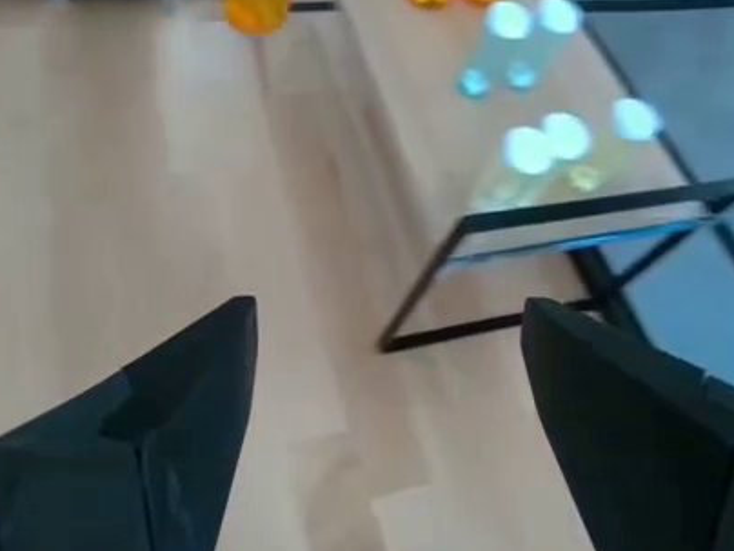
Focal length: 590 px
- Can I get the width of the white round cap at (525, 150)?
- 2.6 cm.
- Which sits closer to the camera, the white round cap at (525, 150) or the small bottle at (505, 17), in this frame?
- The white round cap.
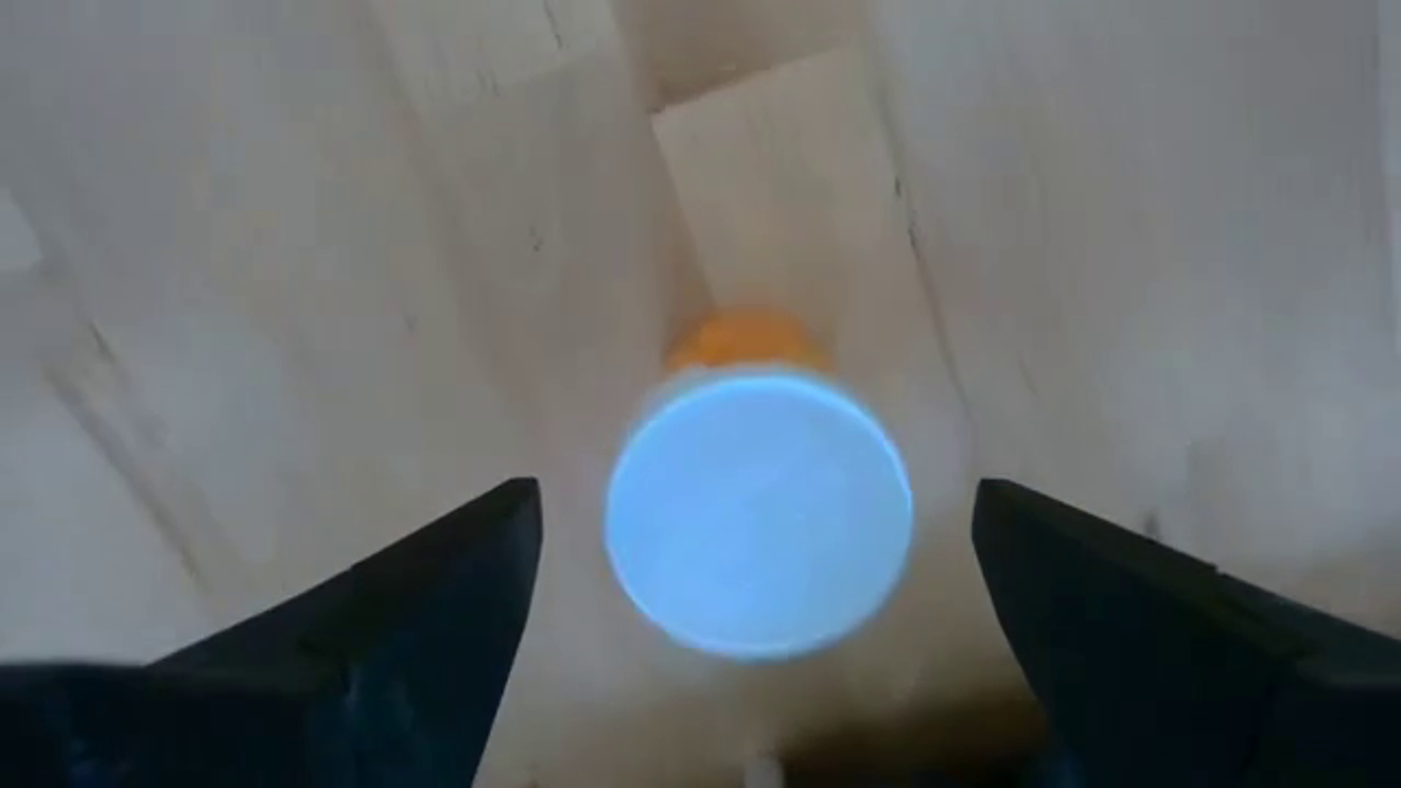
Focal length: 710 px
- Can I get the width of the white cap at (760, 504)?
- 4.5 cm.
